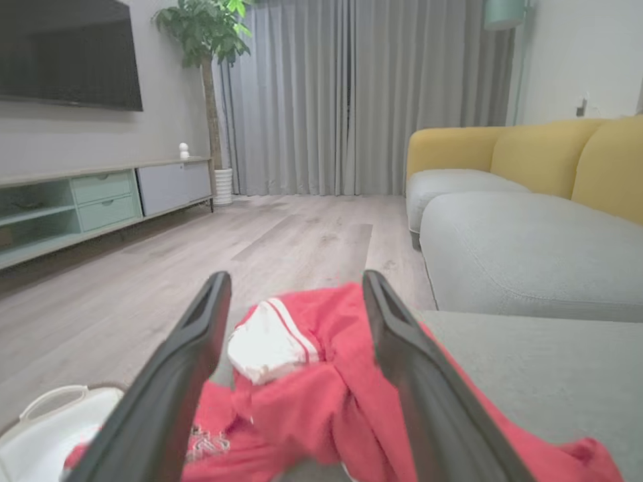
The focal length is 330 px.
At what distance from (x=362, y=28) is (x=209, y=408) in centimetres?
384.8

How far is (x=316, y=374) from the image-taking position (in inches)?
8.70

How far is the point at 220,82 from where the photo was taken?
3693mm

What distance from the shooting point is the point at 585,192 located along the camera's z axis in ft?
4.594

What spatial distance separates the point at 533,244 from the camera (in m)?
0.764

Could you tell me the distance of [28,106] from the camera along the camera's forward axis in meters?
1.645

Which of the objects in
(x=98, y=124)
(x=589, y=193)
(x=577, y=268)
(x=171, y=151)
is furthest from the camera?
(x=171, y=151)

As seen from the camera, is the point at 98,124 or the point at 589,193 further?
the point at 98,124

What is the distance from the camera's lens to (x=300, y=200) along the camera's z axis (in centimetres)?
345.6

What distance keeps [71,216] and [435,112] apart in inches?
128.59

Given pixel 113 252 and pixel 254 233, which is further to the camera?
pixel 254 233

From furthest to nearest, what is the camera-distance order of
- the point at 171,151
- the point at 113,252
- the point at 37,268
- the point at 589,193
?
the point at 171,151, the point at 113,252, the point at 37,268, the point at 589,193

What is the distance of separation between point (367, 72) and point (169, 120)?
2015 millimetres

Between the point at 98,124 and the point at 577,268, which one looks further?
the point at 98,124

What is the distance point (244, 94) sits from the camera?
12.127 ft

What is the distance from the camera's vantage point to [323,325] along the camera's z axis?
28.8 centimetres

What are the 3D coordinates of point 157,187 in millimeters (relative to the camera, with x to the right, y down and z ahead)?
(-1121, -367, 2176)

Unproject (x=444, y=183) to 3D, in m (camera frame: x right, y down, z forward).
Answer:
(0.685, -0.319, 1.902)

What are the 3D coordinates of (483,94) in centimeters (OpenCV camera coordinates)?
(155.8, -142.0, 331.1)

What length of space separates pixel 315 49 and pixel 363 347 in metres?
3.831

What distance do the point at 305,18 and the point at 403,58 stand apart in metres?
1.088

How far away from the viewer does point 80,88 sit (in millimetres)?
1872

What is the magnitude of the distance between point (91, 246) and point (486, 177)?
2.531 meters
